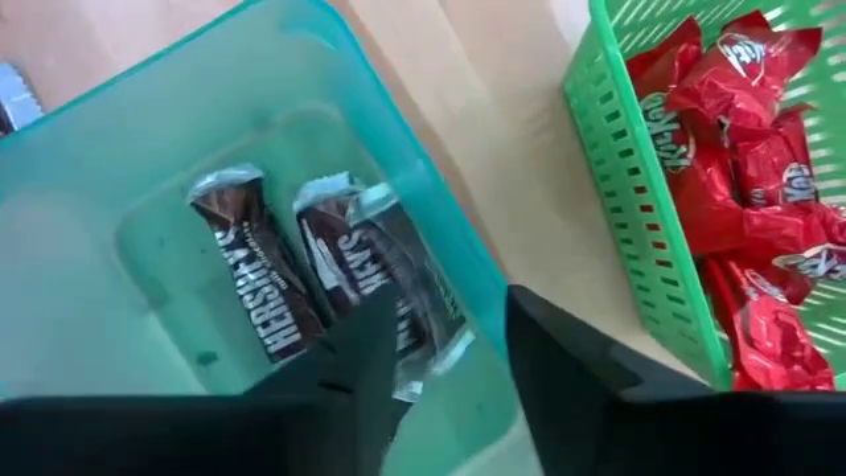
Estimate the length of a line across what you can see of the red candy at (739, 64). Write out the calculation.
Actual span ≈ 3.1 cm
Endpoints: (712, 47), (783, 93)
Apparent span = √((783 - 712)² + (93 - 47)²) = 85 px
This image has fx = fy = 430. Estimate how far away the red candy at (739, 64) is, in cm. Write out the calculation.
Depth = focal length × actual span / apparent span = 430 × 3.1 / 85 = 15.7 cm
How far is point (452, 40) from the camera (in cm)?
18.9
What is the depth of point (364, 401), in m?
0.06
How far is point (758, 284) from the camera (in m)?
0.15
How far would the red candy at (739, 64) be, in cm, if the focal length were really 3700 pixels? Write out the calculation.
Depth = focal length × actual span / apparent span = 3700 × 3.1 / 85 = 134.9 cm
